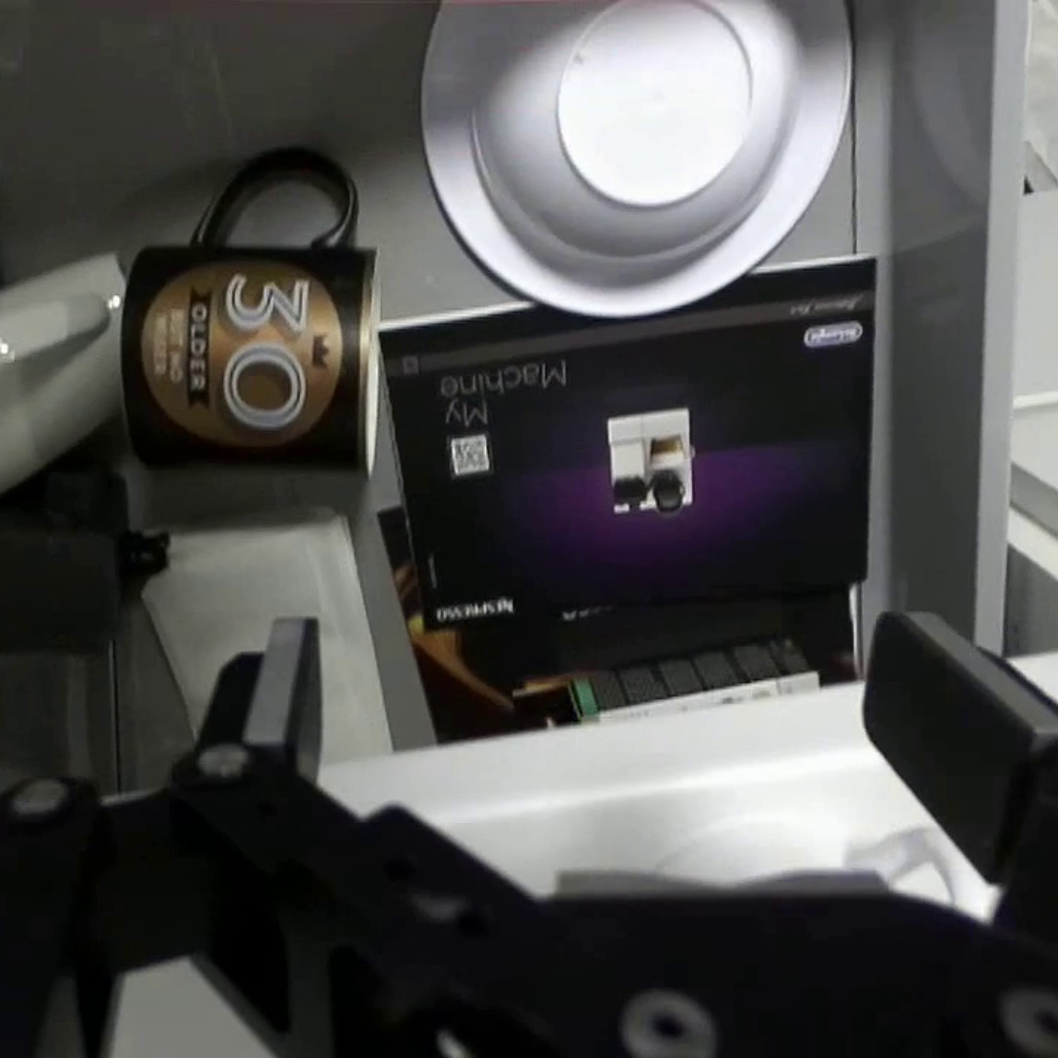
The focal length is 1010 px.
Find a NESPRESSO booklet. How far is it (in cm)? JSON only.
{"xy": [634, 454], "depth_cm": 45.4}
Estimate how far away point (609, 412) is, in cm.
44.7
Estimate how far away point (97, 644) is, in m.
0.421
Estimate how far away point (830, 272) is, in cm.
41.9
